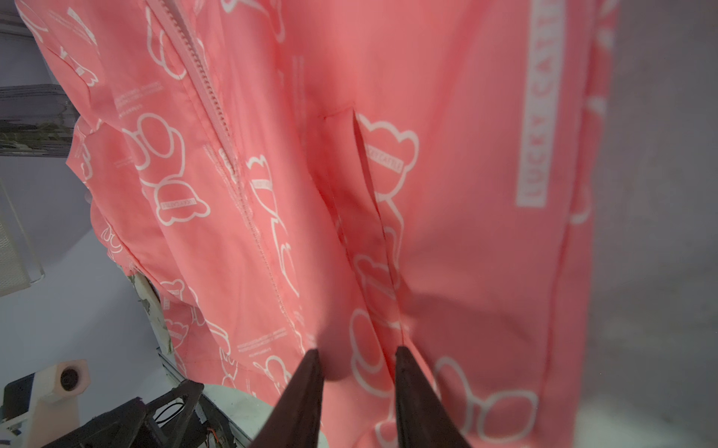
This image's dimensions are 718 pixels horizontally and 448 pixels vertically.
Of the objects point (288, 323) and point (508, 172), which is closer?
point (508, 172)

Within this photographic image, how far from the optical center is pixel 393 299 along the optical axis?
0.350 feet

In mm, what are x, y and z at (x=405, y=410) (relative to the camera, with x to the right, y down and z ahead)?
(15, 53, 75)

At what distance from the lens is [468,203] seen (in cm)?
7.6

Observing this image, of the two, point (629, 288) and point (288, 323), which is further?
point (288, 323)

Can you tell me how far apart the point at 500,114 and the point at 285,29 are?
2.96 inches

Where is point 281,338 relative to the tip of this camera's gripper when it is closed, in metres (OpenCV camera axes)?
(-0.048, 0.020, 0.067)

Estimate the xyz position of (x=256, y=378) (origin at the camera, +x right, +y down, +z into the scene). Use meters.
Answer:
(-0.082, 0.121, 0.208)

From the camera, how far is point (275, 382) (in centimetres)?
17.7

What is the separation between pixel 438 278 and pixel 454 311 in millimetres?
12

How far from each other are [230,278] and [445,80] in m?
0.17

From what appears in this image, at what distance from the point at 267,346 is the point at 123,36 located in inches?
7.54

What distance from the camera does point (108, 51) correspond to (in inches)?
5.64

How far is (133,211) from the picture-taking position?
221mm

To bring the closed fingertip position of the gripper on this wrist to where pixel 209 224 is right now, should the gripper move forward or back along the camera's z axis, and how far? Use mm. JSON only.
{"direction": "forward", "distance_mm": 72}

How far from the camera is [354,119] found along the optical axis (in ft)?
0.30

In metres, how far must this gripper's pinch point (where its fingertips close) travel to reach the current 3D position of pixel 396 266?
0.04

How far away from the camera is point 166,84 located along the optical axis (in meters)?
0.15

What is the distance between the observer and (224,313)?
0.18 m

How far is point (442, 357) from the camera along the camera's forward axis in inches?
3.54

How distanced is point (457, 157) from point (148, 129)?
7.03 inches

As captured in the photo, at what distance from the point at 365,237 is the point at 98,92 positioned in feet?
0.87

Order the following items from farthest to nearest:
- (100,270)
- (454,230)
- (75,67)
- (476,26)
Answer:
(100,270) → (75,67) → (454,230) → (476,26)

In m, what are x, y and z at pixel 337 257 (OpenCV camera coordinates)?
(-0.007, 0.013, 0.099)

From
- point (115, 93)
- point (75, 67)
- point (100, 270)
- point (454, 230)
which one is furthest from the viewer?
point (100, 270)

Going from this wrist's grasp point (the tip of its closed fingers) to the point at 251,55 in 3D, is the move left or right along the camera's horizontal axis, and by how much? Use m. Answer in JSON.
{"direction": "left", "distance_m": 0.036}
